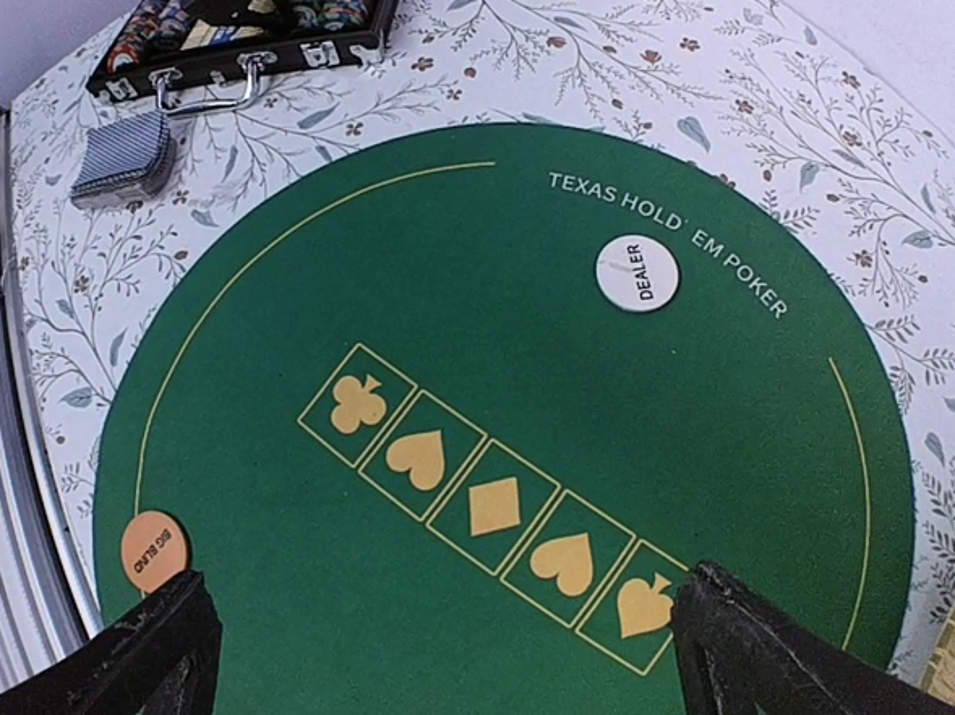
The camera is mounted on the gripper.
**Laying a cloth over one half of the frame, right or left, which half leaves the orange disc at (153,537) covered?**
Left.

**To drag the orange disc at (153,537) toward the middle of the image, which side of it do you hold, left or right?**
Right.

